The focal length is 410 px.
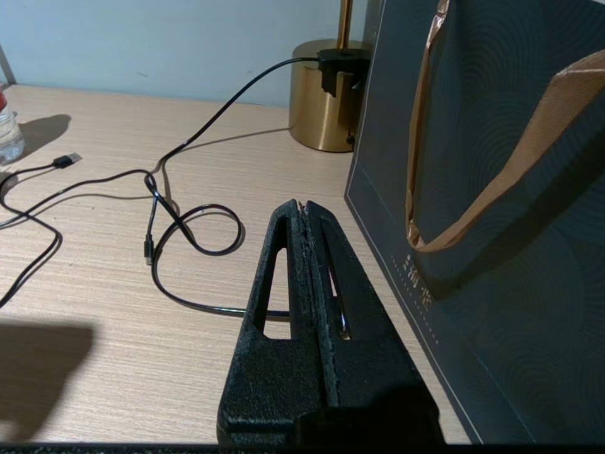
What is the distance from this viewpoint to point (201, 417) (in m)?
0.268

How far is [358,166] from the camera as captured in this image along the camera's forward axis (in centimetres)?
40.9

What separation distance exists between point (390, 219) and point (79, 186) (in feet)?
1.116

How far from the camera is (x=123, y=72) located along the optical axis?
59.4 centimetres

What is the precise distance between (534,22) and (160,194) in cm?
36.5

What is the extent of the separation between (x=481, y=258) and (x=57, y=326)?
12.39 inches

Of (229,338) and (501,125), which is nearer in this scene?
(501,125)

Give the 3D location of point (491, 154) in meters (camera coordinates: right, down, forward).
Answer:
(0.101, -0.039, 0.229)

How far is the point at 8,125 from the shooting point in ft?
1.463

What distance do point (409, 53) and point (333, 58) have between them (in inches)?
7.16

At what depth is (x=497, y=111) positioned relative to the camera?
0.220 meters

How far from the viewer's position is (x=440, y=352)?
0.309 meters

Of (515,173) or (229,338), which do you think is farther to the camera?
(229,338)

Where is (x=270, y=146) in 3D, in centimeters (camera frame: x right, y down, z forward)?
(-4.3, -10.5, 53.1)

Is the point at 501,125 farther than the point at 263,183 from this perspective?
No

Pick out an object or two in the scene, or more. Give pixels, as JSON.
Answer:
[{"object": "dark paper bag", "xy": [524, 190]}]

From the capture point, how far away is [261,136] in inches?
21.61

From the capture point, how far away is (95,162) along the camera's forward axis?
18.75 inches
